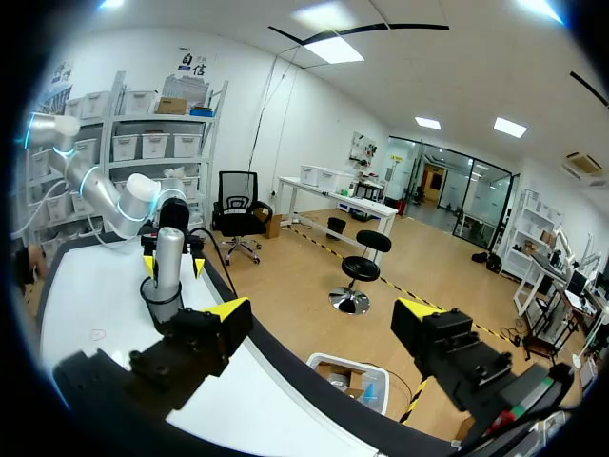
Of the spot at pixel 305,92 and the spot at pixel 335,133, the more remote from the camera is the spot at pixel 335,133.
The distance from the camera to the spot at pixel 308,360 is 2.6 ft.
The spot at pixel 440,127 is farther from the camera than the spot at pixel 260,142 by 3.9 ft.
The range from the camera to the spot at pixel 277,107 is 8.3 ft.
Taking depth into account, the spot at pixel 260,142 and the spot at pixel 308,360 are 8.8 ft apart.
